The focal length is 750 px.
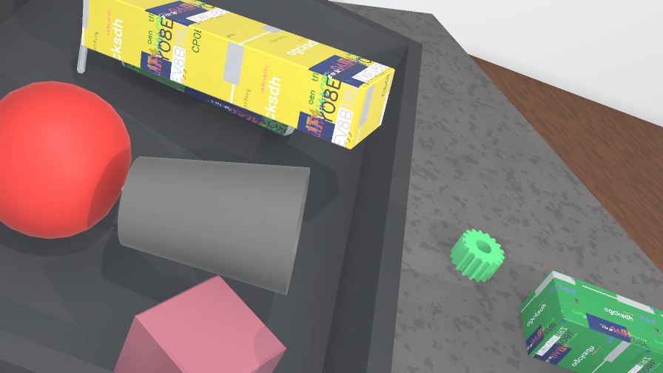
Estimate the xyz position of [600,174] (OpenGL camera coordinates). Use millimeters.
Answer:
(919, 42, -2564)

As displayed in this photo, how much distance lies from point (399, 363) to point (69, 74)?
0.295 meters

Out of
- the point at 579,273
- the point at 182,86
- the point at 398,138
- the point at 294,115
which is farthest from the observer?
the point at 579,273

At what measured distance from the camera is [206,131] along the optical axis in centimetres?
53.1

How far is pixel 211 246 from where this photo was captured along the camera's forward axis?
1.156 ft

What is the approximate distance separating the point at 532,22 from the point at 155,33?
253.0 centimetres

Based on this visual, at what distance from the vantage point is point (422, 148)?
0.637 meters

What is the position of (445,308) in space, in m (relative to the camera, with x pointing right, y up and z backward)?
(0.076, -0.081, -0.500)

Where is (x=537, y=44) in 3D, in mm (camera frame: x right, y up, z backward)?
(779, 538, -2835)

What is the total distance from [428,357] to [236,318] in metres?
0.156

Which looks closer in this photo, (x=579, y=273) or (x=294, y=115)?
(x=294, y=115)

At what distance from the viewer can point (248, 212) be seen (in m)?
0.348

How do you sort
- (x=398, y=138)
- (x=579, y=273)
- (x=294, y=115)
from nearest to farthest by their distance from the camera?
(x=294, y=115)
(x=398, y=138)
(x=579, y=273)

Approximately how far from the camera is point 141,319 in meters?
0.332

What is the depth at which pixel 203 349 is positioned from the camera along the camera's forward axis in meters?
0.333

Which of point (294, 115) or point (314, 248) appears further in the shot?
point (314, 248)

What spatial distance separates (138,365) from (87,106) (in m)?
0.130

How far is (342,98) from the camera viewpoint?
1.350 feet

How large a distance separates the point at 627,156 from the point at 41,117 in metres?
2.692

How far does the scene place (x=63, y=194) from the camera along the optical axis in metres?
0.361

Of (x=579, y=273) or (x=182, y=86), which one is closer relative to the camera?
(x=182, y=86)

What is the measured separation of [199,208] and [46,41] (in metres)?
0.257

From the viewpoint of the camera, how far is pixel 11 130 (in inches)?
14.00
